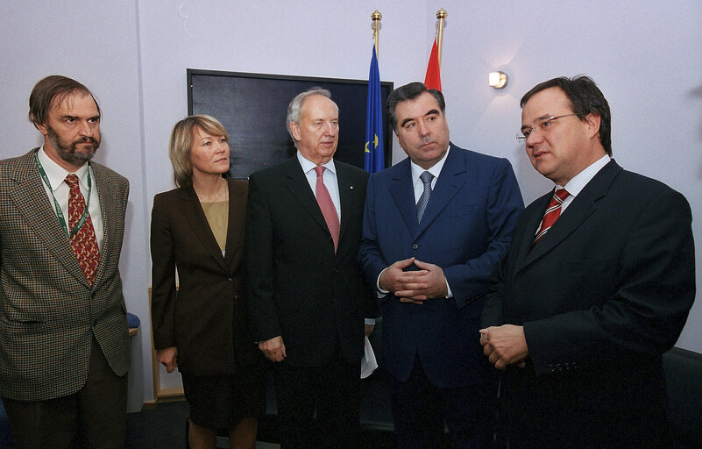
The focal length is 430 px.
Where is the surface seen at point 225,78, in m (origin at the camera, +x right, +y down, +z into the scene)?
(-1.00, -1.17, 3.43)

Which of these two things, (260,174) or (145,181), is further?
(145,181)

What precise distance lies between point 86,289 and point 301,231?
2.95ft

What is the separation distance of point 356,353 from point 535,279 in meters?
0.87

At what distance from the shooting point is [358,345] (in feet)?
6.10

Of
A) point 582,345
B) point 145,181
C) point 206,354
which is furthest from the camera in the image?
point 145,181

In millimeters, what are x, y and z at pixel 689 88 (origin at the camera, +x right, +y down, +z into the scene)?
(1433, -577, 1813)

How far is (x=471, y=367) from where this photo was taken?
1627mm

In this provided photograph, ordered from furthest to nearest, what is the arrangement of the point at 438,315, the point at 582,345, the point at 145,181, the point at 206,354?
the point at 145,181 → the point at 206,354 → the point at 438,315 → the point at 582,345

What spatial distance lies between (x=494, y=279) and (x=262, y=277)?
3.04 ft

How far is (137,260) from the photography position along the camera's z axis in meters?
3.31

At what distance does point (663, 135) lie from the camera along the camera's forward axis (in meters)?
1.94

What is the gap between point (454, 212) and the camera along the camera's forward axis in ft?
5.46

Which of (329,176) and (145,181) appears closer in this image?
(329,176)

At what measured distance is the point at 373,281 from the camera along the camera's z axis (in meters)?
1.71

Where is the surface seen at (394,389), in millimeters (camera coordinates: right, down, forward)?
(178, 672, 1740)

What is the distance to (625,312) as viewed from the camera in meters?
1.09

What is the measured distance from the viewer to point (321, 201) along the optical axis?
189 centimetres

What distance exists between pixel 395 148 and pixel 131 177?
2257 mm

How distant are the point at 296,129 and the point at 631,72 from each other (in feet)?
5.42

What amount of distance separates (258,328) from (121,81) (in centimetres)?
243

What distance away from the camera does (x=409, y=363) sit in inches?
65.0

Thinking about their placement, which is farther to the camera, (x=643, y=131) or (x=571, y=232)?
(x=643, y=131)
